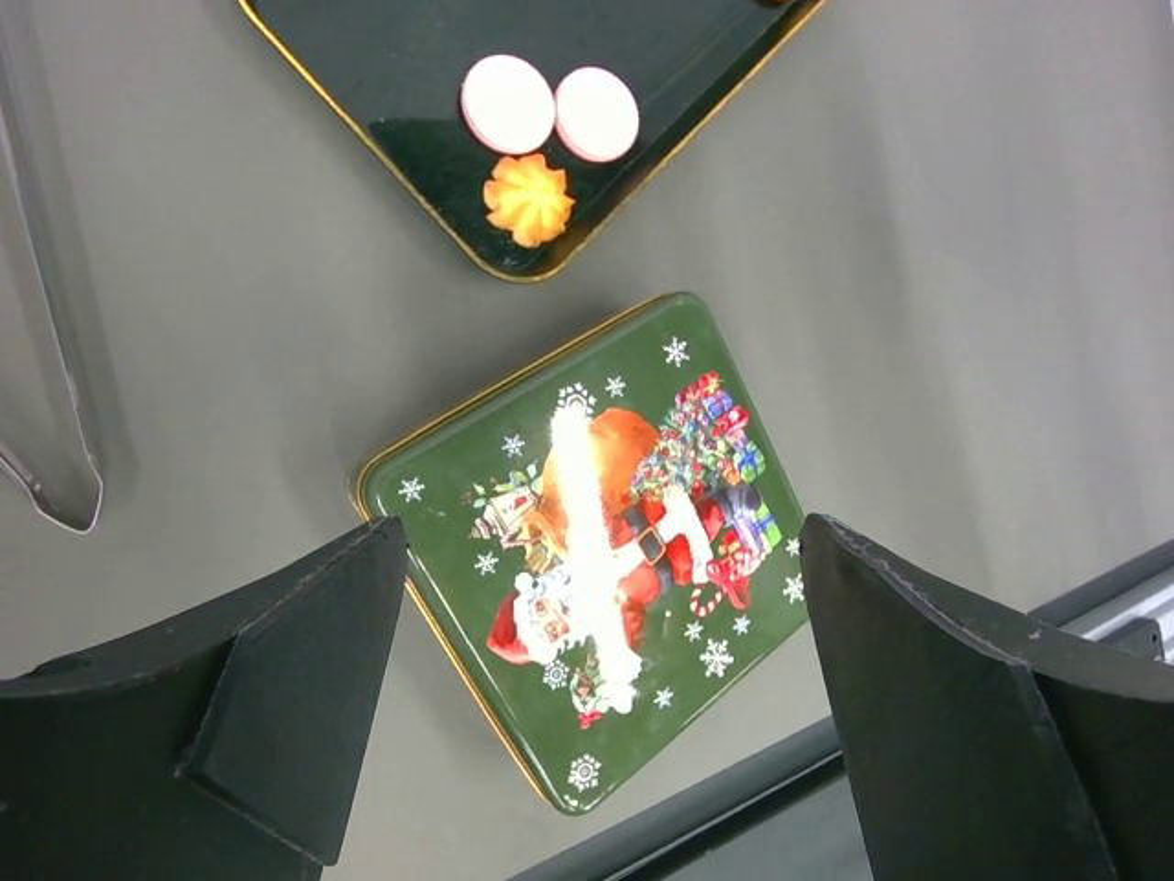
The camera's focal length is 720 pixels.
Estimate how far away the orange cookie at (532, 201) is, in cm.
32.8
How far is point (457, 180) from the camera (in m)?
0.328
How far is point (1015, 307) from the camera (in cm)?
50.0
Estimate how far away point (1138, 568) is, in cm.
56.6
